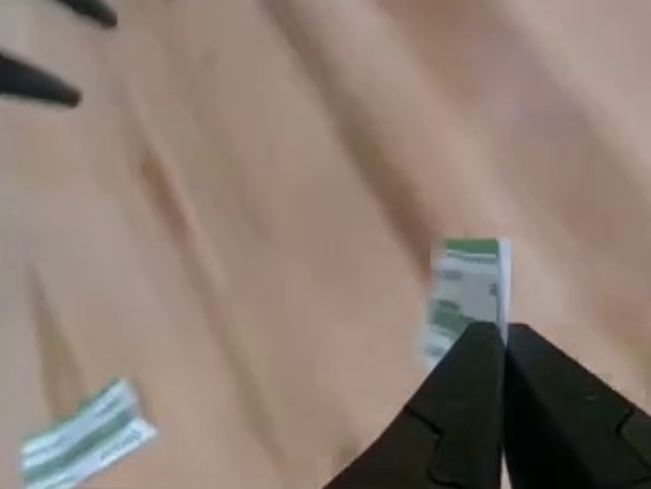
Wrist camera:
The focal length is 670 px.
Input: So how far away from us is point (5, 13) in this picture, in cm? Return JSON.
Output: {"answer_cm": 46.0}
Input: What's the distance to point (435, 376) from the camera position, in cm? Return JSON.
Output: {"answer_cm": 8.3}
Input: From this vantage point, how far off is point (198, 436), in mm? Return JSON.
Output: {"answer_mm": 308}
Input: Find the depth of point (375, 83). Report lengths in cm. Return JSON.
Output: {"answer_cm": 28.0}
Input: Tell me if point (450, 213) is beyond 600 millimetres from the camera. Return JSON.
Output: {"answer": false}
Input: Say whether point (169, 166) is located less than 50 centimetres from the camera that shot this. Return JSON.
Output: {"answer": true}
